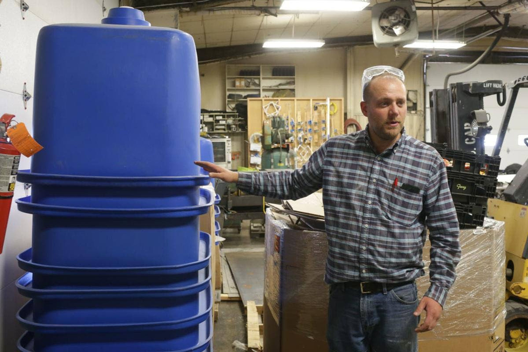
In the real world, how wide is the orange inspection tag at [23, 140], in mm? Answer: Around 63 millimeters across.
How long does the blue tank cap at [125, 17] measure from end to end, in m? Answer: I make the blue tank cap at [125, 17] about 0.162 meters.
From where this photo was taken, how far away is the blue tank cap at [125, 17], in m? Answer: Looks like 2.175 meters.
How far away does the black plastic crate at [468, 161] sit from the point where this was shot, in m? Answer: It's roughly 3.251 meters from the lens.
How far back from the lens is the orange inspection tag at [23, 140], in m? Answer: The orange inspection tag at [23, 140] sits about 2.046 meters away.
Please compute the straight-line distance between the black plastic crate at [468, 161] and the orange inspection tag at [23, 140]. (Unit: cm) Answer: 215.7 centimeters or so.
